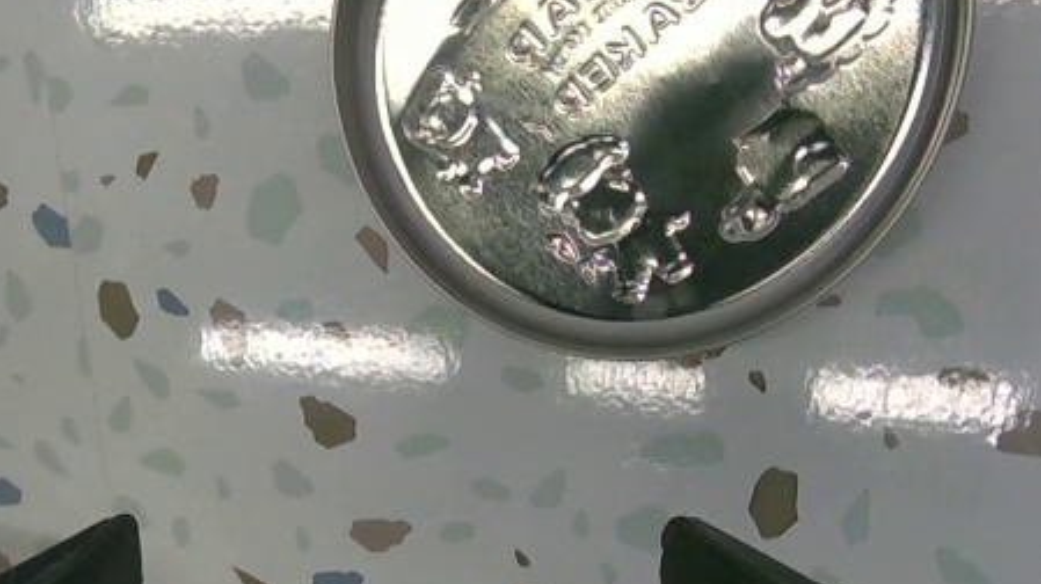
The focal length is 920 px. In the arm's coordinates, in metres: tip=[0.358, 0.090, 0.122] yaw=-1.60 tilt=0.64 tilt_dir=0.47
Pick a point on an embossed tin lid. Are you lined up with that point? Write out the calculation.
Embossed tin lid: at (650, 91)
Spot straight below the gripper: (542, 373)
Error right in the image ~ 0.024 m
Error up in the image ~ 0.072 m
Image right, in the arm's axes = (cos(yaw), sin(yaw)) = (cos(-1.60), sin(-1.60)) = (-0.029, -1.000)
Image up, in the arm's axes = (-sin(yaw), cos(yaw)) = (1.000, -0.029)
Move = error right * image right + error up * image up = 0.024 * (-0.029, -1.000) + 0.072 * (1.000, -0.029) = (0.071, -0.026) m
Target = tip + move = (0.358, 0.090) + (0.071, -0.026) = (0.429, 0.064) m
Length of the move = sqrt(0.071**2 + (-0.026)**2) = 0.076 m
Lined up (within 0.02 m)? 0.076 >= 0.02, so no
